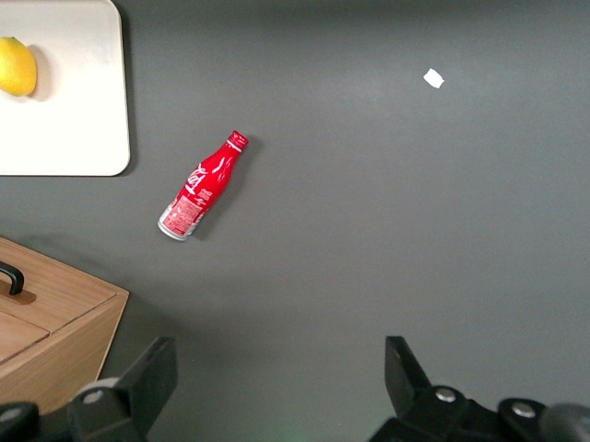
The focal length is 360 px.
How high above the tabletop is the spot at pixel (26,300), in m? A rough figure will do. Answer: Its height is 0.12 m.
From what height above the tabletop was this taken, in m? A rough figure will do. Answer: It's 0.57 m up.
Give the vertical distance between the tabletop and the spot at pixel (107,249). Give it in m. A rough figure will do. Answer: Its height is 0.00 m.
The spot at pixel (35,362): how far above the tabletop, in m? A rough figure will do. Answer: It's 0.19 m up.
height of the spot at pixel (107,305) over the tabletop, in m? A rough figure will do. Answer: It's 0.06 m up.
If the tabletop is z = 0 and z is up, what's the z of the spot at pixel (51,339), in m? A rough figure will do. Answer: Its height is 0.16 m.
